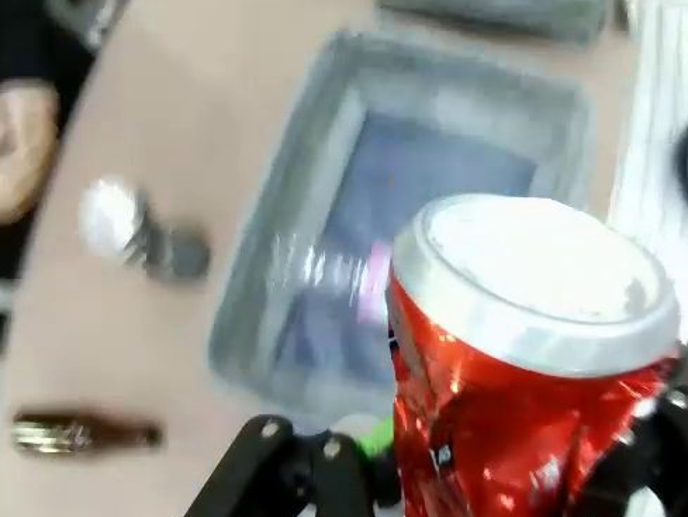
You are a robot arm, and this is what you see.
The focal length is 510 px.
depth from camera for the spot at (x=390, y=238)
It's 425 mm away.
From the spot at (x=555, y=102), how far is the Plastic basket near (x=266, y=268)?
Around 268 mm.
